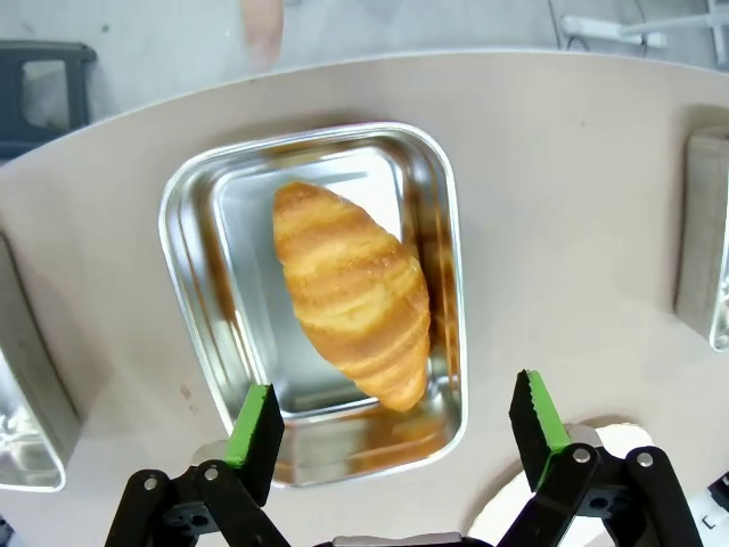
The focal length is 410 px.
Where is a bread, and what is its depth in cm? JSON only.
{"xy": [355, 284], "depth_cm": 18.9}
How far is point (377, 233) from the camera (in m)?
0.19
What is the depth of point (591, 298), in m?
0.27
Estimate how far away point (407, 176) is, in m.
0.21
